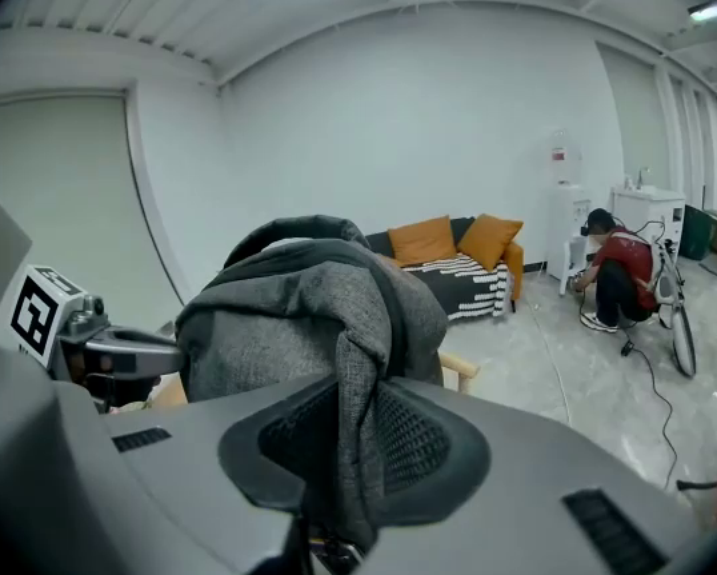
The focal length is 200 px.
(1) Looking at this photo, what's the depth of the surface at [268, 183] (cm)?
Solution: 220.6 centimeters, roughly.
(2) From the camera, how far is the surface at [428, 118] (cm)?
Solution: Somewhere near 161.3 centimeters.
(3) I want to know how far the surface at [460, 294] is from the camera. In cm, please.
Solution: 155.1 centimeters, roughly.
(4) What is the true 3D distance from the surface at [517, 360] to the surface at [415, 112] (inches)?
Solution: That's roughly 95.2 inches.
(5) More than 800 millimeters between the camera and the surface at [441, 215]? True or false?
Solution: true
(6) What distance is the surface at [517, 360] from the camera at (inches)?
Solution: 47.7 inches, roughly.
